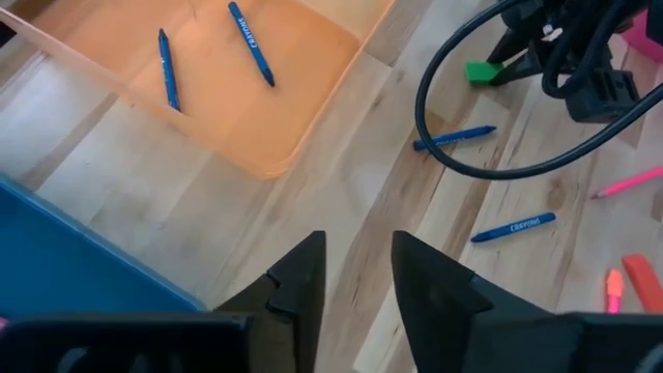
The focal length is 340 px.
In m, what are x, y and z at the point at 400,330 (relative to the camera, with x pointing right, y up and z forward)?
(0.053, -0.111, 0.265)

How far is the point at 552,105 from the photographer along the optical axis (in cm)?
34.7

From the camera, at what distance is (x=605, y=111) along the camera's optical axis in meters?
0.245

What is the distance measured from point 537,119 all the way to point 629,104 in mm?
92

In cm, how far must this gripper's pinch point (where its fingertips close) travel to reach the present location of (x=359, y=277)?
16.8

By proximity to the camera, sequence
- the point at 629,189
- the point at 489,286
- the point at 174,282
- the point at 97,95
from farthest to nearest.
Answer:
the point at 629,189 > the point at 97,95 > the point at 174,282 > the point at 489,286

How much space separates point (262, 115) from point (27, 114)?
177mm

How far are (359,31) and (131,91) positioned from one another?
21.2 centimetres

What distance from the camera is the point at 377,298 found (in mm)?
268

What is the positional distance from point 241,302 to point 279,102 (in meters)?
0.252

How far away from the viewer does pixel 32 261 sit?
0.231m

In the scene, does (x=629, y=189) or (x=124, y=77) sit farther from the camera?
(x=629, y=189)

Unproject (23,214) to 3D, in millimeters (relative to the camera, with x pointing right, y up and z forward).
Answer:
(-221, -18, 236)

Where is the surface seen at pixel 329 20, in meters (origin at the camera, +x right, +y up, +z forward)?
(-0.004, 0.164, 0.323)

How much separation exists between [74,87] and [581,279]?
18.36 inches

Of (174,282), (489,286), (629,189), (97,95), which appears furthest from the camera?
(629,189)

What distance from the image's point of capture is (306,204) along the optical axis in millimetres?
276

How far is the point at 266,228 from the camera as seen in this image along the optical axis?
10.46 inches

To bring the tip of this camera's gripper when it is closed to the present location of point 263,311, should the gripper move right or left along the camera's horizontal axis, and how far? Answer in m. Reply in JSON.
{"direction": "left", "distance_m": 0.022}

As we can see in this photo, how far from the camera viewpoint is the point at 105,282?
23.6cm

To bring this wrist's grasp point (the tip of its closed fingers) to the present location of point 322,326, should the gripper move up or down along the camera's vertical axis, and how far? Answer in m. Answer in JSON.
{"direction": "down", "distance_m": 0.085}

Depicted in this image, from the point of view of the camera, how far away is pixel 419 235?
11.29 inches

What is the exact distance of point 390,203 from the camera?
289 mm

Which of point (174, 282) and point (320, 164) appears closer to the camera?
point (174, 282)

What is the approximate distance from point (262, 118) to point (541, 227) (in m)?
0.272

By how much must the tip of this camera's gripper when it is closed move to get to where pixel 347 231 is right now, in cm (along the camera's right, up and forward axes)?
(0.1, -1.5, 16.7)
